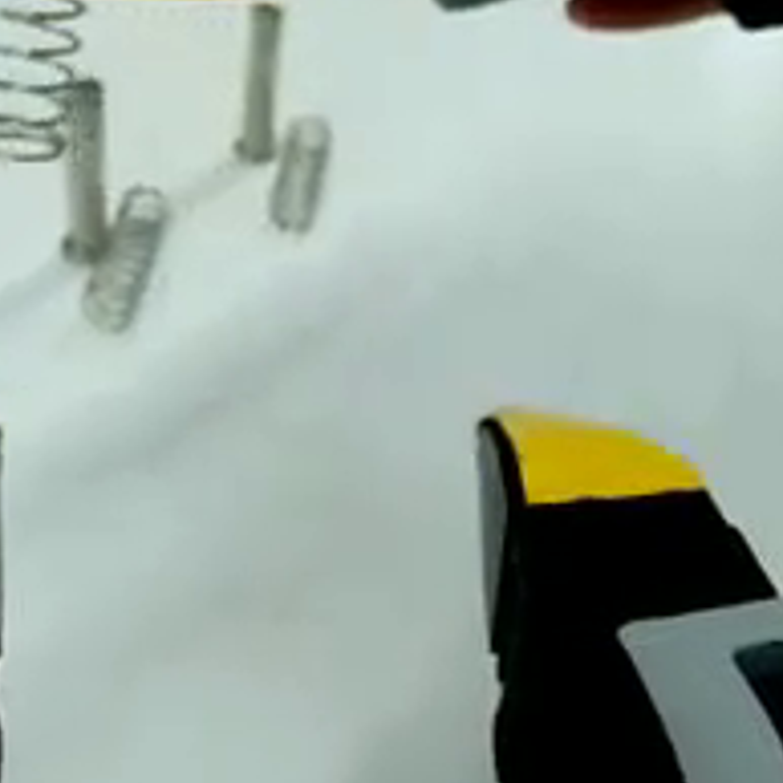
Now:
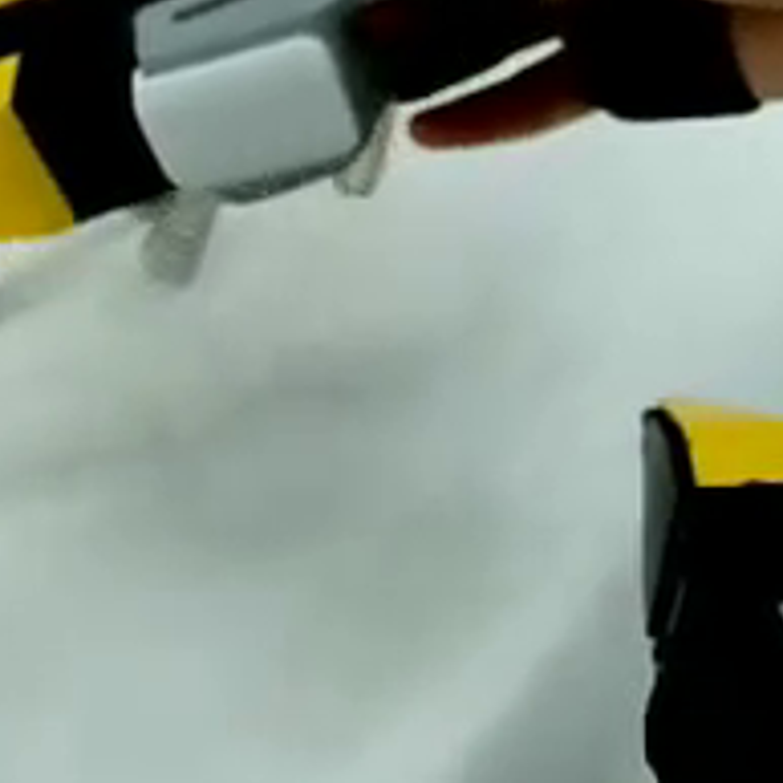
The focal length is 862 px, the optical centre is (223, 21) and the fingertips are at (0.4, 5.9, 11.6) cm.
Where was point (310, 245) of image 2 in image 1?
[256, 270]
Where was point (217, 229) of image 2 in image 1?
[157, 269]
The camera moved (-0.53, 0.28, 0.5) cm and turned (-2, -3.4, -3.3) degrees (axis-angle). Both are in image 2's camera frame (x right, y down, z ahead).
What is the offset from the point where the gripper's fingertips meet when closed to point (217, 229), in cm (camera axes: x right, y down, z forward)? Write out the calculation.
Match in image 1: (157, 269)
Lens distortion: too large to triangulate
Depth ≈ 25.3 cm
Right of the camera = (x - centre x) · depth / focal length = (217 - 223) · 25.3 / 862 = -0.2 cm
Down from the camera = (y - centre y) · depth / focal length = (229 - 21) · 25.3 / 862 = 6.1 cm
Offset = (right, down, depth) - fingertips = (-0.2, 6.1, 25.3) - (0.4, 5.9, 11.6) = (-0.6, 0.2, 13.7) cm
Between the fingers? no
